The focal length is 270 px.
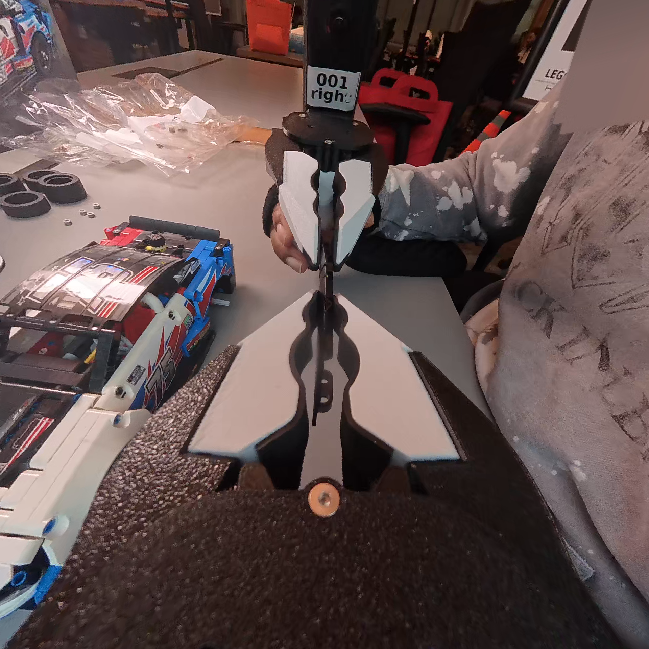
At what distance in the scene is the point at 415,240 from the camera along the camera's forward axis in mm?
367

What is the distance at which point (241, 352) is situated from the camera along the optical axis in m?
0.094

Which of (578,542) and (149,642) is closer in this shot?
(149,642)

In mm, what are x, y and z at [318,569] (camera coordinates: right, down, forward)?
(-1, 39, 43)

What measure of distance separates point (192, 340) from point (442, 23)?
7.233m

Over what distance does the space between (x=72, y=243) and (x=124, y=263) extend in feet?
0.607

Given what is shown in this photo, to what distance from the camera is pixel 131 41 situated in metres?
2.833

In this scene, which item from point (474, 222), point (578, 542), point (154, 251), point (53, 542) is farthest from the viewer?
point (474, 222)

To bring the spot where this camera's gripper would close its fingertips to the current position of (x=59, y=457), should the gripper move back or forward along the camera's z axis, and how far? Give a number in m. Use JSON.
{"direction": "back", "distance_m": 0.020}

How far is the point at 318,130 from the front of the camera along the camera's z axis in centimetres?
21.1

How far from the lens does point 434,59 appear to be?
13.404ft

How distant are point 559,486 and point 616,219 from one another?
0.186 metres

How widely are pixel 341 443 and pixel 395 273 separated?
0.225m

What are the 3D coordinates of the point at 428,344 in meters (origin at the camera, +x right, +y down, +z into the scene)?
(0.106, 0.020, 0.277)

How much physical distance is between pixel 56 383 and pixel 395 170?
0.362 m

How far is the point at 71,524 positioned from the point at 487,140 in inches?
19.78

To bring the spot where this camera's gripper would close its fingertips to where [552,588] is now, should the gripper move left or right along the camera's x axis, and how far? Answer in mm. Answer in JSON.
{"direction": "right", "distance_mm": 37}

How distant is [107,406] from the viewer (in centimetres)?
15.3

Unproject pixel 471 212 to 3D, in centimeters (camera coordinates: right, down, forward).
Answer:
(19.1, -14.5, 35.4)

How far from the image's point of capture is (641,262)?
6.75 inches

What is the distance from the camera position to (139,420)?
0.161m

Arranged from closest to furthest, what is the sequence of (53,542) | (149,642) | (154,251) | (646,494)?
(149,642)
(53,542)
(646,494)
(154,251)

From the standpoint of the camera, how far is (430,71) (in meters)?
4.222

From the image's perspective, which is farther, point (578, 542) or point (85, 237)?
point (85, 237)

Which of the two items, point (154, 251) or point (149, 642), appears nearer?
point (149, 642)

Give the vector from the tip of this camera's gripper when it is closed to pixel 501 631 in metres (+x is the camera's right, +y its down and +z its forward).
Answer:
(0.025, 0.057, -0.115)

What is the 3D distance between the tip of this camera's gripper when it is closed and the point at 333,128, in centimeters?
15.5
